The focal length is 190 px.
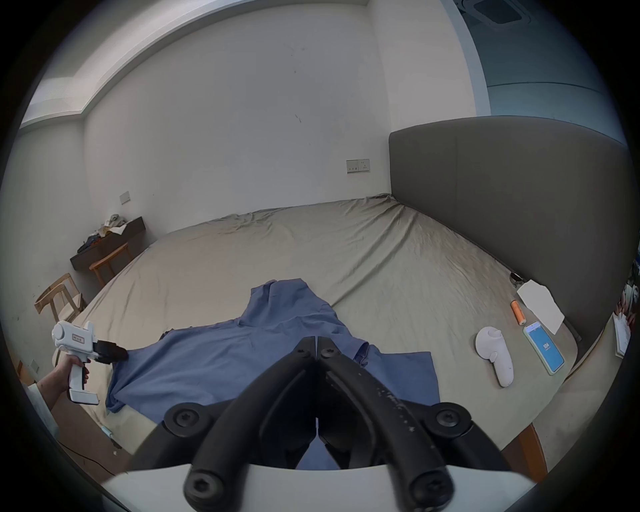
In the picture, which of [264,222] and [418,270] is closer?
[418,270]

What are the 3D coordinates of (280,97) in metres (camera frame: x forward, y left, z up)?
(1.013, 0.282, 1.129)

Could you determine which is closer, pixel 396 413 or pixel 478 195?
pixel 396 413

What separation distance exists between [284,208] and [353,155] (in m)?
0.651

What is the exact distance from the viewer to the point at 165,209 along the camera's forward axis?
1283 mm

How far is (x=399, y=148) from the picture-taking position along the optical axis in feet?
3.428

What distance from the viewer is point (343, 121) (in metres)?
1.134

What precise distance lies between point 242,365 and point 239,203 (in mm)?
1315

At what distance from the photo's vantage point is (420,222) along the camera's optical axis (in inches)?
33.51

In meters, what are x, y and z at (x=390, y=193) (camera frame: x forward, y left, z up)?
(1.407, -0.569, 0.503)

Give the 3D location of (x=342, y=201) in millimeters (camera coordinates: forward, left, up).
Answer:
(1349, -166, 400)

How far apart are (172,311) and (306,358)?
1.994 feet

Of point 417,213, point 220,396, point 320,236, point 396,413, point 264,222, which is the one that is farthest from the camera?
point 264,222

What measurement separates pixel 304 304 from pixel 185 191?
1.491 meters

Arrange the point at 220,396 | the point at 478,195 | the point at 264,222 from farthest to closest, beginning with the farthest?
the point at 264,222 > the point at 478,195 > the point at 220,396

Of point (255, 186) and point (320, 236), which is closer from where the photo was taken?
point (320, 236)

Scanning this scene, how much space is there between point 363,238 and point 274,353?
0.567 meters

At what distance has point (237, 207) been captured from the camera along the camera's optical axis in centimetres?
137.1

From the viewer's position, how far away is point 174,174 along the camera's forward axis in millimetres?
1163

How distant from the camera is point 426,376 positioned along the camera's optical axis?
0.250 metres

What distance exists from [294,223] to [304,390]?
985mm

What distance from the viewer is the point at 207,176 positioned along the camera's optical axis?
4.019 ft

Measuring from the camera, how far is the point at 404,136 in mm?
939
